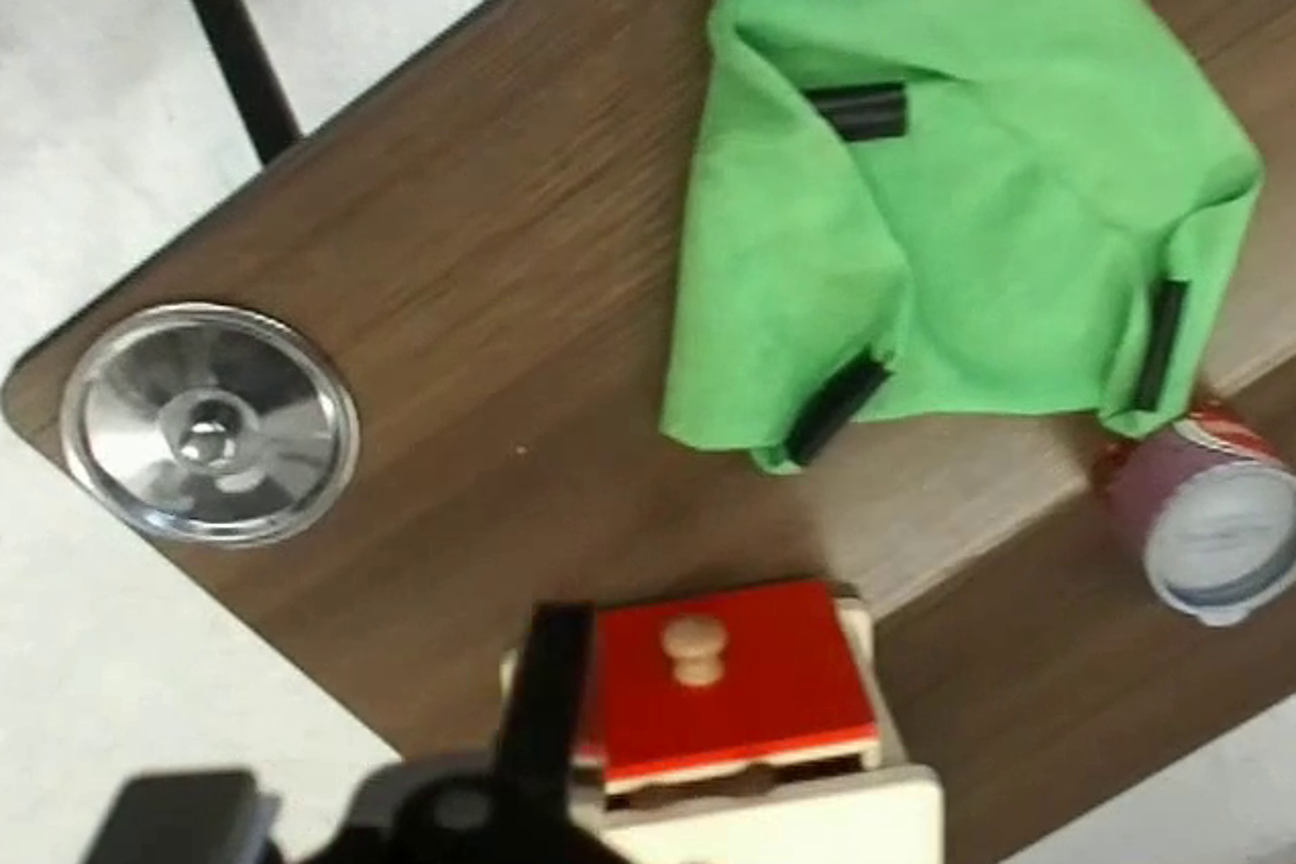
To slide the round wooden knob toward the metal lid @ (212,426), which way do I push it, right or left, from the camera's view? left
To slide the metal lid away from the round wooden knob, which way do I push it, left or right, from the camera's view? left
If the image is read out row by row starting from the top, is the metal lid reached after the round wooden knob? no
